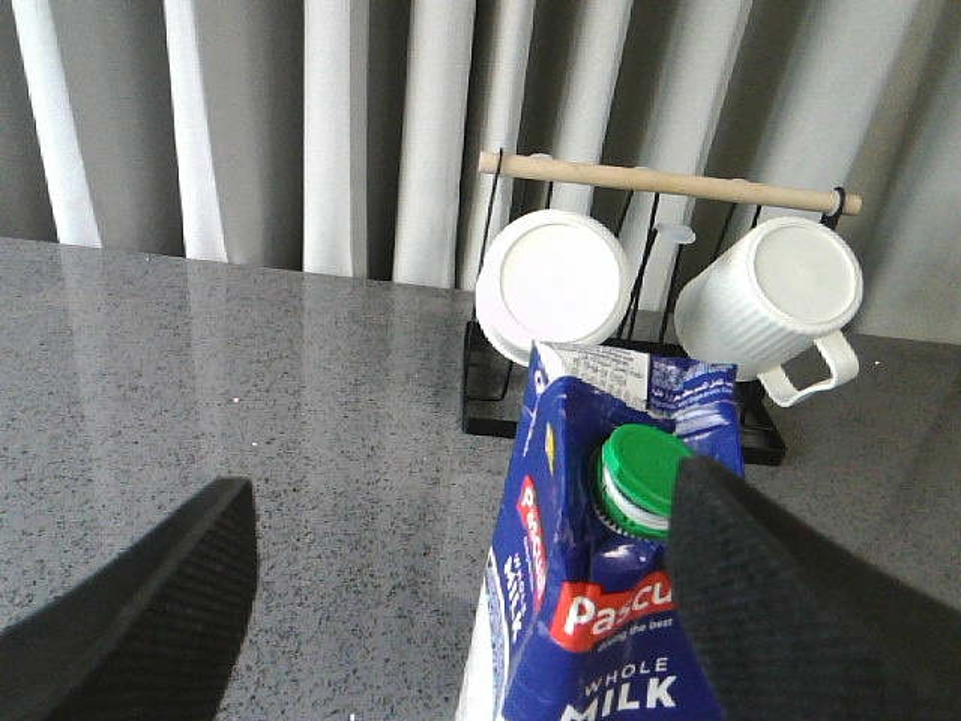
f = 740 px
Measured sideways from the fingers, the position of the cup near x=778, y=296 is seven inches to the right.
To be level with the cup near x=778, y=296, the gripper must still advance twelve inches.
